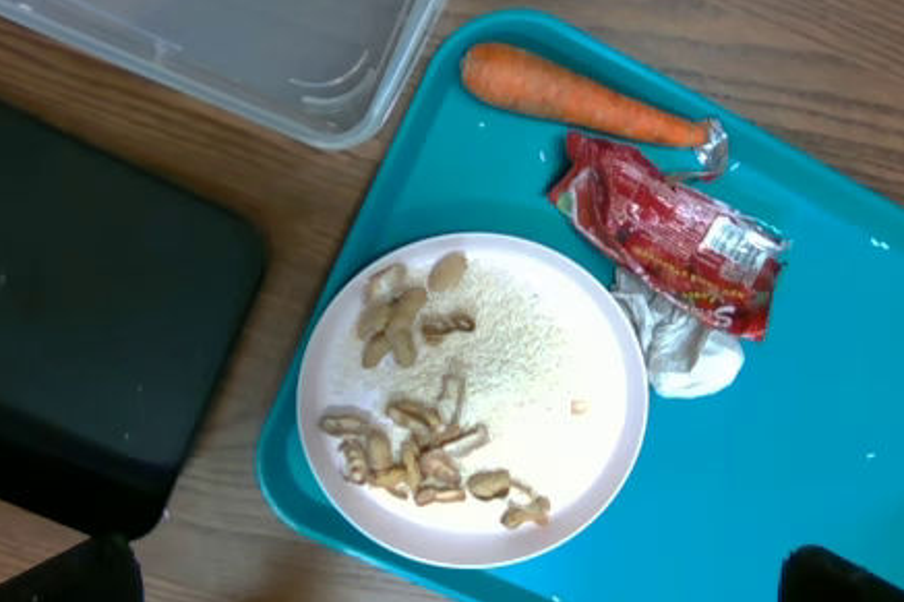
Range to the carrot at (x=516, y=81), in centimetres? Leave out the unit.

31.8

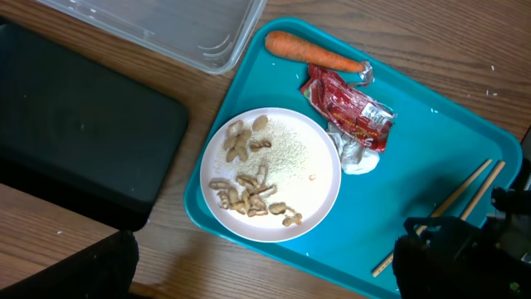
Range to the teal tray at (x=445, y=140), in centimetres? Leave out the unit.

37.8

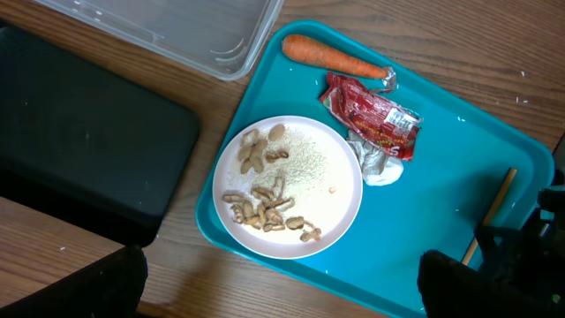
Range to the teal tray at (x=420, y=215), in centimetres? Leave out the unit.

39.4

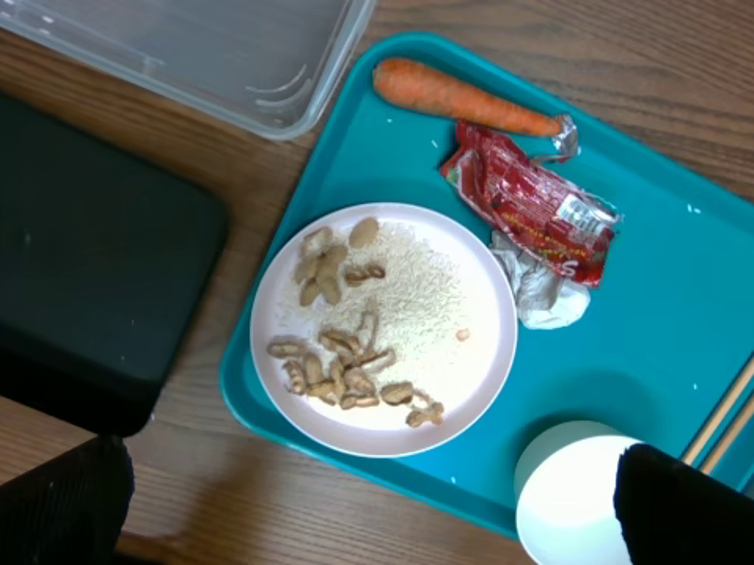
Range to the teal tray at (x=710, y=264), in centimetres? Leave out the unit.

37.7

